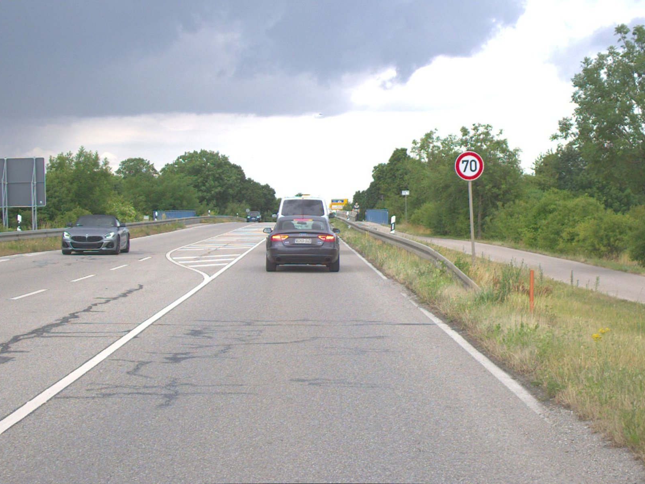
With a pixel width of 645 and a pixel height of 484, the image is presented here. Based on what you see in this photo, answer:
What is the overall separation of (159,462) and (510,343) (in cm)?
669

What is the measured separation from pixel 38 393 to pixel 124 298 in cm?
1195

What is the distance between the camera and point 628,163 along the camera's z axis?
36.6 m

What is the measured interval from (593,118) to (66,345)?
23.0m

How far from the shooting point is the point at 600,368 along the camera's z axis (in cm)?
1147

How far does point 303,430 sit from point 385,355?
4.98m

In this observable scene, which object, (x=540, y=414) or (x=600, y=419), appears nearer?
(x=600, y=419)

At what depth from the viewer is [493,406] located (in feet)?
35.6

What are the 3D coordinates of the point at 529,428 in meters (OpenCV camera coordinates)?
(1.47, 1.31, 9.80)

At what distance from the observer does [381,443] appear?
9106 millimetres

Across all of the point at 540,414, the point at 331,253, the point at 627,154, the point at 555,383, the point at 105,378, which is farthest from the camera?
the point at 627,154

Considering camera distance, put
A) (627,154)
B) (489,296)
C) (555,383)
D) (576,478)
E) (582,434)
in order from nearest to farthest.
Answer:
(576,478) → (582,434) → (555,383) → (489,296) → (627,154)

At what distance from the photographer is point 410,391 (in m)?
11.9

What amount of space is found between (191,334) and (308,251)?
16604 millimetres

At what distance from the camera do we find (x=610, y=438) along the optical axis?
9189 mm

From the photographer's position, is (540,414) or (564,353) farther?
(564,353)

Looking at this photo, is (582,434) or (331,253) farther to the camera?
(331,253)

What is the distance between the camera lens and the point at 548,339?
1389 cm

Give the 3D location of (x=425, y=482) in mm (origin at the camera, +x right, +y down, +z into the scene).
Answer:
(586, 1362, 7871)

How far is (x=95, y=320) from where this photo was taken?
1852 cm

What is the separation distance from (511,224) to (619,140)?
30230mm

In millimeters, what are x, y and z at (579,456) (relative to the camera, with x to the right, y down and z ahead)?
(1604, 1330, 8636)

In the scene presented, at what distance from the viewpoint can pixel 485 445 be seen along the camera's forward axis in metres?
9.04
